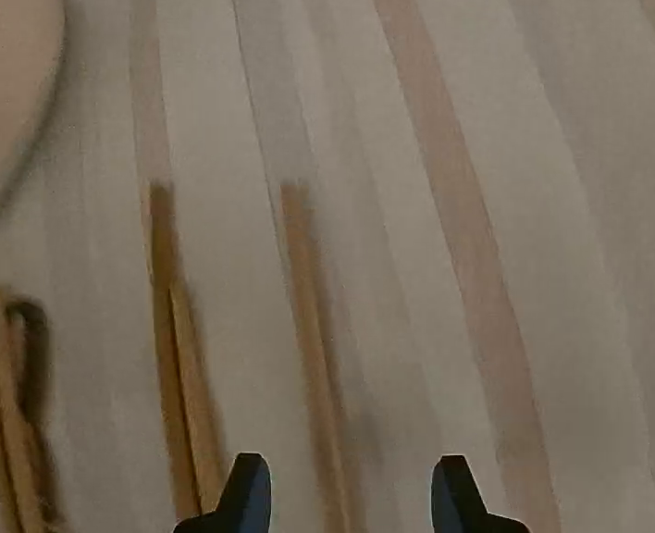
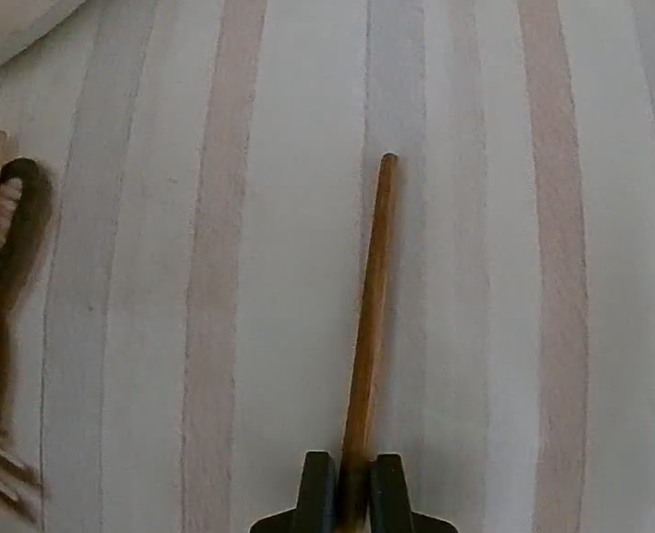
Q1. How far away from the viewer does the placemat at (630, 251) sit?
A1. 0.170m

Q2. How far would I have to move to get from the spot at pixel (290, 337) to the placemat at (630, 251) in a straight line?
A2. 0.114m

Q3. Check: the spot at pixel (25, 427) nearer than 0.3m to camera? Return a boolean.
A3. true

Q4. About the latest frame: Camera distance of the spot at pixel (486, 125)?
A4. 0.180m

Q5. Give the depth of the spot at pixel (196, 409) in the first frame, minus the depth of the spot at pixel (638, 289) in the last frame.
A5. 0.026m

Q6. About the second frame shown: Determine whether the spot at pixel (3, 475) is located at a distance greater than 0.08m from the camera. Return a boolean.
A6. true

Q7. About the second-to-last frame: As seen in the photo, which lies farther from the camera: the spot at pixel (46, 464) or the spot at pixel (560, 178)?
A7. the spot at pixel (46, 464)

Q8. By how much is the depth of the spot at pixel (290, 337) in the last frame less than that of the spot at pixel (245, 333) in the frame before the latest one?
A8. 0.027m

